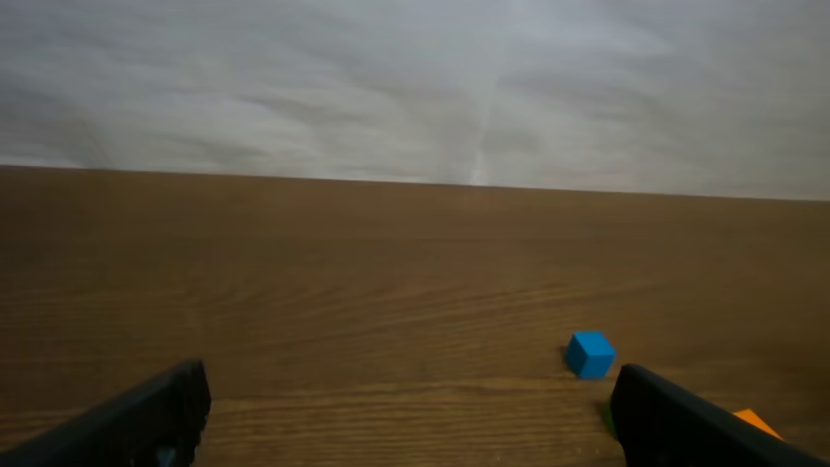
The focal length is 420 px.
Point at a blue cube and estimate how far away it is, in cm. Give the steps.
Position in the image: (590, 353)
Endpoints: (566, 356), (615, 356)
Span in the image = 615 - 566 = 49 px
Real span ≈ 3.8 cm
Distance from the camera = focal length * real span / span in the image = 420 * 3.8 / 49 = 32.6 cm
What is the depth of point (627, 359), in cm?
37.4
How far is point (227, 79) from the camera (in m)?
0.54
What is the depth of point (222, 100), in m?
0.56
